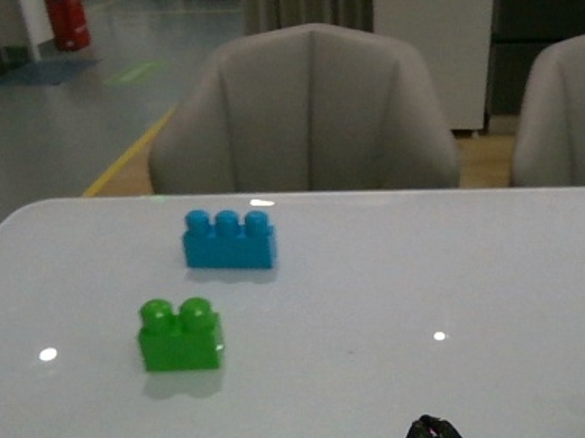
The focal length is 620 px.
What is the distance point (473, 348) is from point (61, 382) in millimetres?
353

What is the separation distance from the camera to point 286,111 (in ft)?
3.411

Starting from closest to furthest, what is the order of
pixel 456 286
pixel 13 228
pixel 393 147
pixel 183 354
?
1. pixel 183 354
2. pixel 456 286
3. pixel 13 228
4. pixel 393 147

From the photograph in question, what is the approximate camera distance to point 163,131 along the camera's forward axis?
3.428 feet

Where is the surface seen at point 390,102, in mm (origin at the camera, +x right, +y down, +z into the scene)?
(155, -181, 985)

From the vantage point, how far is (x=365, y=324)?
22.53 inches

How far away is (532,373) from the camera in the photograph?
19.32 inches

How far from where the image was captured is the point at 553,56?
0.995m

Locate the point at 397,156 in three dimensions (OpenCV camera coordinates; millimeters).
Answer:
(163, -96, 971)

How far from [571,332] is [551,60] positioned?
601 millimetres

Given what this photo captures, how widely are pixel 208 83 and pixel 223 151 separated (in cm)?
11.0

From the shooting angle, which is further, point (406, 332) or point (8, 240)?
point (8, 240)

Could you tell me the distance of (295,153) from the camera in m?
1.054

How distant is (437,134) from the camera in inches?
36.84

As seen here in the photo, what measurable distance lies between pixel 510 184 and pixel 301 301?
1.510 feet

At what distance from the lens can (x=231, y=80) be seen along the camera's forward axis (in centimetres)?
104.8

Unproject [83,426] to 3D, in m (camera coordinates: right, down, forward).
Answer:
(-0.159, 0.159, 0.479)

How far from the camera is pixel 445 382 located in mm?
490

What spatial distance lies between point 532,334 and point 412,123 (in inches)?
19.02

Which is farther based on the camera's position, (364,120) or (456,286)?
(364,120)

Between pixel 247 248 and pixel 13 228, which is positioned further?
pixel 13 228

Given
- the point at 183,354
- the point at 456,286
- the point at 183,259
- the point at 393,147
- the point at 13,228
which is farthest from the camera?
the point at 393,147

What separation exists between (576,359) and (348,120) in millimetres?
600
